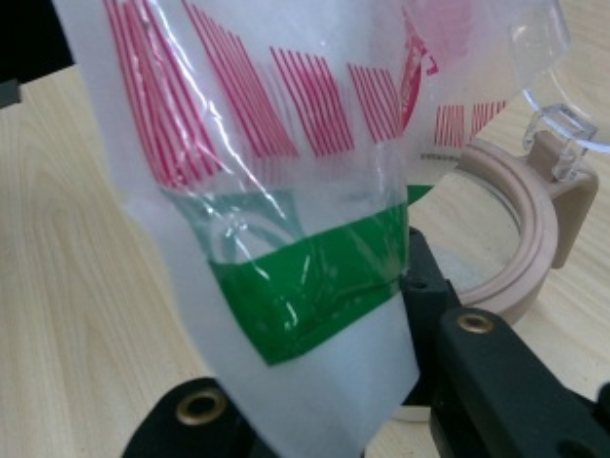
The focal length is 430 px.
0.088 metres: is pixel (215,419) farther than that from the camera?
No
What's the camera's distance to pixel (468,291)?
11.3 centimetres
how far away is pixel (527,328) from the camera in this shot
19.1 centimetres
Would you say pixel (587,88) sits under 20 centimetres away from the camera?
No
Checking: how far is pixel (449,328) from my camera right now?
6.8 centimetres
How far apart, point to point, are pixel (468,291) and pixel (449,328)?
5.0 centimetres
